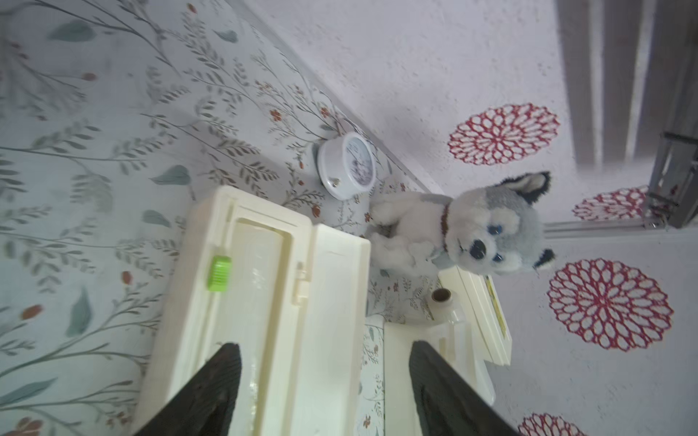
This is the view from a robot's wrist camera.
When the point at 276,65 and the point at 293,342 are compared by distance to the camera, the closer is the point at 293,342.
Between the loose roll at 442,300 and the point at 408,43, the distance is 46.0cm.
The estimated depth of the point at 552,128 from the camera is 41.5cm.
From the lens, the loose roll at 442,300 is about 53.0cm away.
